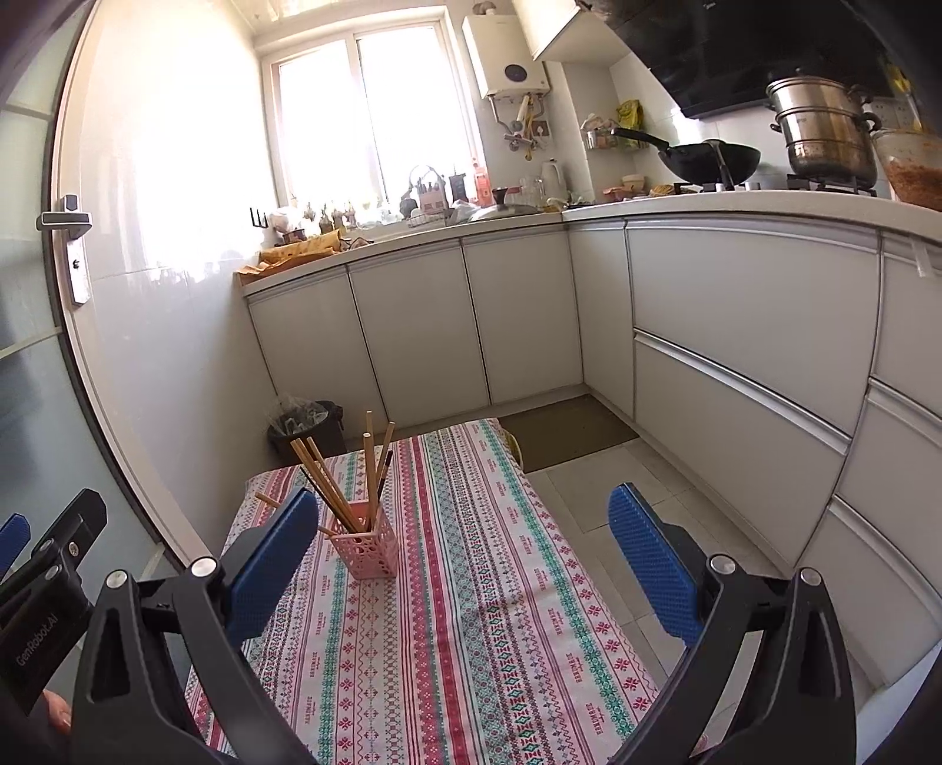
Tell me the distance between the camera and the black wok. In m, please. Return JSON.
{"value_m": 0.620}
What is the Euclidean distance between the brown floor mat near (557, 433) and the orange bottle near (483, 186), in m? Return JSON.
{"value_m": 1.244}
